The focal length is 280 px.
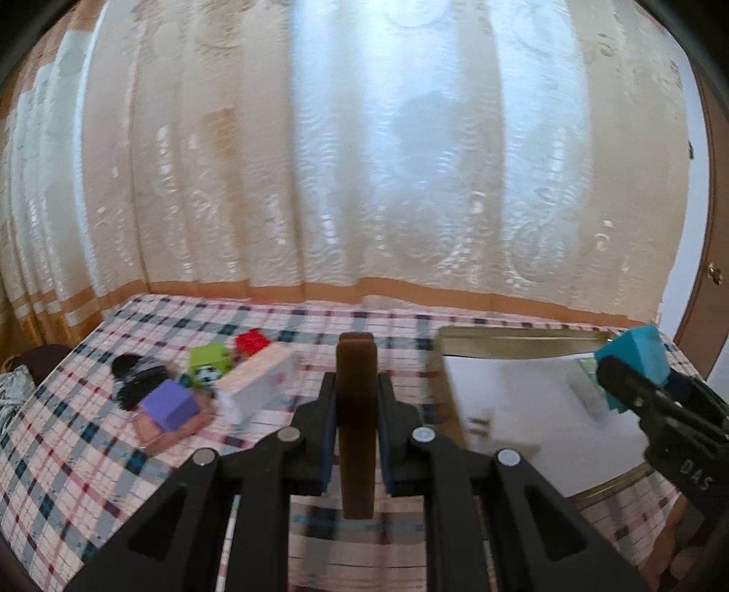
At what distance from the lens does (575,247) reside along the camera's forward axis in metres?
0.317

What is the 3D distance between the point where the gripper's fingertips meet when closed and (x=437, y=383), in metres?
0.133

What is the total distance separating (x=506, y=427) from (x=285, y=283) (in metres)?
0.334

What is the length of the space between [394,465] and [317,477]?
2.1cm

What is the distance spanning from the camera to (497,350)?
28.6 cm

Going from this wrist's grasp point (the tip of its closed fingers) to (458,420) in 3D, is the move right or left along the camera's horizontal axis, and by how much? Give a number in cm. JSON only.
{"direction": "right", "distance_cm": 7.0}

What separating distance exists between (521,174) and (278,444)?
15.61 inches

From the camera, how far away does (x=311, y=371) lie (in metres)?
0.286

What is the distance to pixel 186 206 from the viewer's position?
1.123 ft

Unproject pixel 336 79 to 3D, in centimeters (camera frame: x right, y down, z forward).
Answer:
(-2.4, -27.6, 24.6)

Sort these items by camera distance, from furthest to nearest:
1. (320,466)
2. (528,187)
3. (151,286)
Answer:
1. (151,286)
2. (528,187)
3. (320,466)

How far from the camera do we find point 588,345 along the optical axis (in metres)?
0.279

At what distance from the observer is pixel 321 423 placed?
8.5 cm

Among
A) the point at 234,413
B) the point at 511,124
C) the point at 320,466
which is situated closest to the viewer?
the point at 320,466

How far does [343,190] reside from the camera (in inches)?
12.66

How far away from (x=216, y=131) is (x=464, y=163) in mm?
331

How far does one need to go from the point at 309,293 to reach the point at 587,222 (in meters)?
0.443

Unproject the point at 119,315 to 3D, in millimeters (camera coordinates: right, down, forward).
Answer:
(-416, 7, 358)

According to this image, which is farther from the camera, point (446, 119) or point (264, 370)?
point (446, 119)

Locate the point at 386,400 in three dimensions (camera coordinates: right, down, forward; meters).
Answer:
(0.011, 0.032, 0.097)

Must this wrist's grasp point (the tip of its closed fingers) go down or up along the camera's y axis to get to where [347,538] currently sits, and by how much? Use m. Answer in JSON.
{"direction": "down", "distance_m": 0.114}

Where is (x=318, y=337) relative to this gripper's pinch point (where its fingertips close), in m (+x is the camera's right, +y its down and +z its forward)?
(-0.046, -0.003, 0.208)

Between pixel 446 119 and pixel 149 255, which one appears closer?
pixel 446 119

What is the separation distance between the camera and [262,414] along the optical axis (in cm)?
22.8

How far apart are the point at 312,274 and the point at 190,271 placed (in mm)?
216

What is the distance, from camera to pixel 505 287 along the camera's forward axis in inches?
14.96
